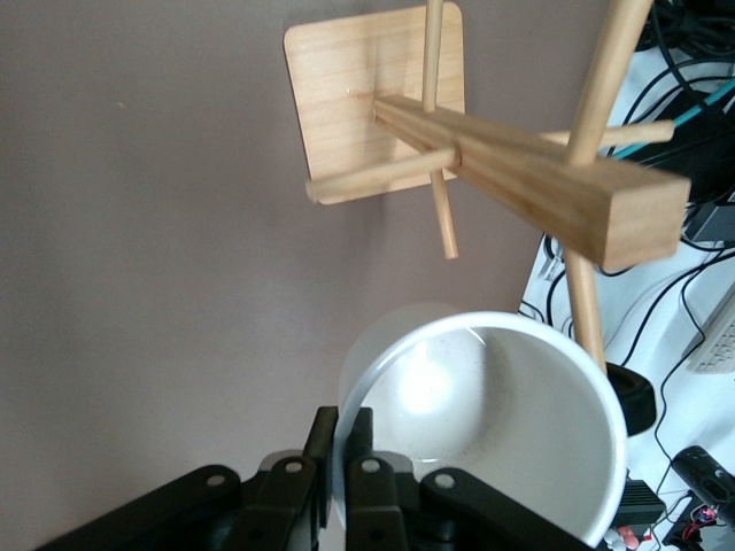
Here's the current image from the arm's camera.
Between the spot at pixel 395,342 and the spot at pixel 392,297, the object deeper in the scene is the spot at pixel 392,297.
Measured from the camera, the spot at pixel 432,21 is 28.2 cm away.
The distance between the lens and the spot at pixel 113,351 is 48.6 cm.
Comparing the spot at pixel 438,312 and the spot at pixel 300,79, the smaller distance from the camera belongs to the spot at pixel 438,312.
